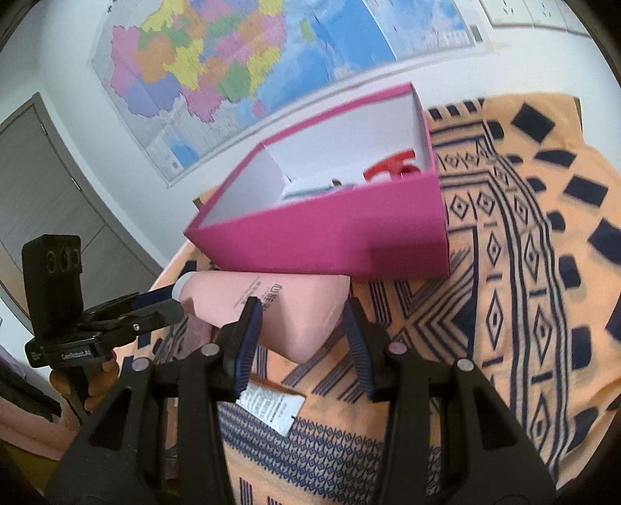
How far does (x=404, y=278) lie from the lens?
0.643ft

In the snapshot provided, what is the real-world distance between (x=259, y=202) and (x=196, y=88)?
1.049 ft

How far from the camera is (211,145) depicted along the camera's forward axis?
0.531 m

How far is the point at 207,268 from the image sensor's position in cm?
41.8

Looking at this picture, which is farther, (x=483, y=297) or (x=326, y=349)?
(x=326, y=349)

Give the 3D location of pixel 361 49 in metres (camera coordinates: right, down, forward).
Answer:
(0.092, -0.294, 0.263)

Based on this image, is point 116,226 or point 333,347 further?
point 116,226

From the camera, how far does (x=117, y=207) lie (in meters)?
1.117

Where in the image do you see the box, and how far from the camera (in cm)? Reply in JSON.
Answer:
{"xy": [330, 241], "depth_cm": 19.1}

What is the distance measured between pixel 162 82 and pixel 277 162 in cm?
39.2

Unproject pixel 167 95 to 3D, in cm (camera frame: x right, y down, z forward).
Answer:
(-33.7, -37.5, 44.9)

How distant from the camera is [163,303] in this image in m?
0.151

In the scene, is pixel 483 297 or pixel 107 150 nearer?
pixel 483 297

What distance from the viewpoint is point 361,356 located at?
80 millimetres

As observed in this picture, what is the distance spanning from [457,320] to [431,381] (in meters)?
0.110

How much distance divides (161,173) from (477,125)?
0.871m

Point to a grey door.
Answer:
(47,175)

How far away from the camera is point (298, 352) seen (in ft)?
0.375

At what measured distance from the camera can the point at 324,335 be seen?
119 millimetres
